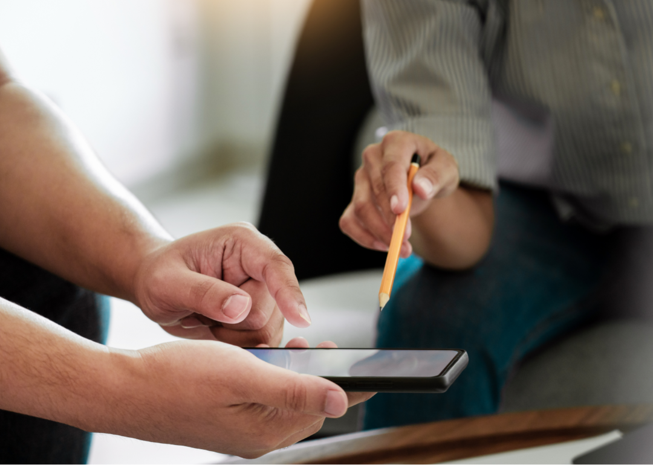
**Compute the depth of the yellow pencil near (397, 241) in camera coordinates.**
~0.668 m

